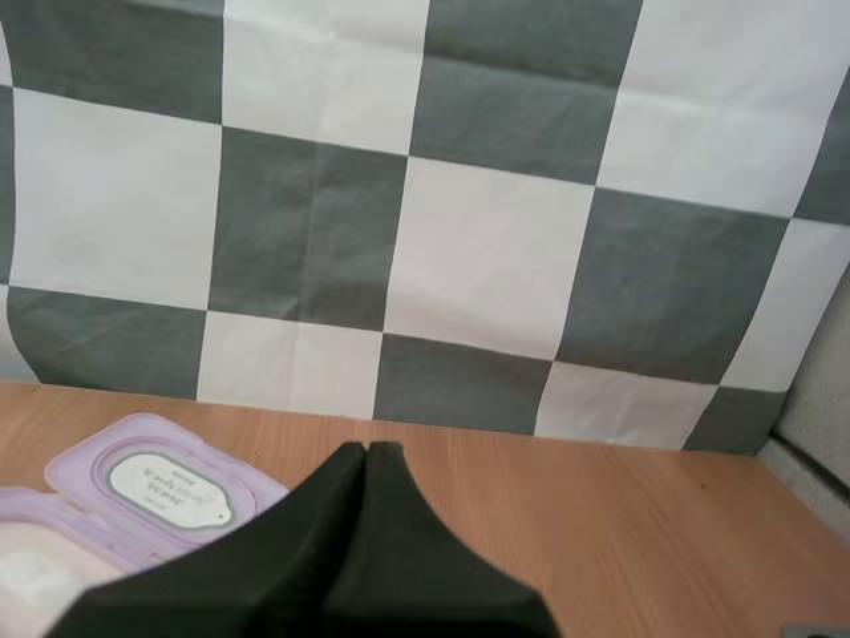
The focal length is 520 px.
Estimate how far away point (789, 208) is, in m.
0.42
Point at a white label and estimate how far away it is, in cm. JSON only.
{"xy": [152, 481], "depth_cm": 26.0}
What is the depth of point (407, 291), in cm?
44.9
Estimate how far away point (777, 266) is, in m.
0.44
